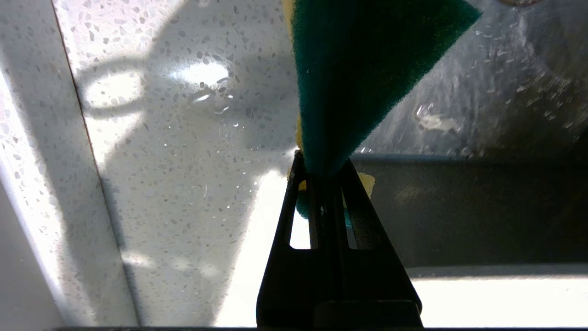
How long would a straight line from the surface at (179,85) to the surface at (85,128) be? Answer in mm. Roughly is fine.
Approx. 62 mm

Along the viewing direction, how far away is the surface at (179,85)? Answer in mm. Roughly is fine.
Approx. 168 mm

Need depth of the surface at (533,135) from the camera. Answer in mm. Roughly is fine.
Approx. 451 mm

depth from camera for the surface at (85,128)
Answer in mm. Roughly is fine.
Approx. 173 mm

